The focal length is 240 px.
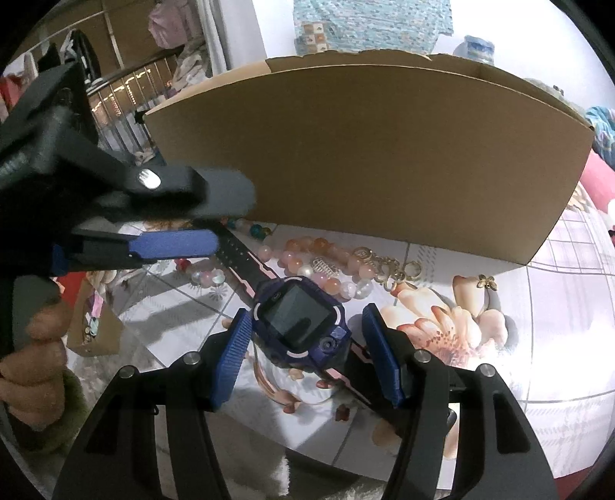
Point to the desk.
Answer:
(557, 365)

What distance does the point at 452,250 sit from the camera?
0.14m

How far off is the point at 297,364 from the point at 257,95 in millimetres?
133

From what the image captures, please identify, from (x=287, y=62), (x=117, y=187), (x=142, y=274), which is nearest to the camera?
(x=117, y=187)

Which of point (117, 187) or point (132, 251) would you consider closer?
point (117, 187)

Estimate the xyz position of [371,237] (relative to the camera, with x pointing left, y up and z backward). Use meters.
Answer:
(-0.045, 0.011, -0.157)

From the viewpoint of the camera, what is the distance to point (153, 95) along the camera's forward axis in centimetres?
170.5

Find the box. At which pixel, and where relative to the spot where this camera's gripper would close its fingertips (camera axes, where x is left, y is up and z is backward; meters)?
(365,154), offset (-0.029, 0.086, 0.022)

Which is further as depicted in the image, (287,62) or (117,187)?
(287,62)

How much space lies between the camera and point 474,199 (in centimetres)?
10.0

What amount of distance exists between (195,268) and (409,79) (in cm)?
18.1

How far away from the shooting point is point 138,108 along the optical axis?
1.63 metres

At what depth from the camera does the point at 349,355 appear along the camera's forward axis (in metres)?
0.11

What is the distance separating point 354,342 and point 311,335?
0.02m

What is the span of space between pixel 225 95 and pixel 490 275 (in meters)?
0.19

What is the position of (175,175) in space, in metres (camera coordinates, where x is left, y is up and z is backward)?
(0.039, 0.024, -0.061)

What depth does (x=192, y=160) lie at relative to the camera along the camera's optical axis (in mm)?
152

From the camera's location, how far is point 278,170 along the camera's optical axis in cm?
13.6

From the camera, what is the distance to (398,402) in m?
0.06

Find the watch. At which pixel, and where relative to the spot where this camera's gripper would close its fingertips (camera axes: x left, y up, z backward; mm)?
[302, 323], offset (2, 2, 15)
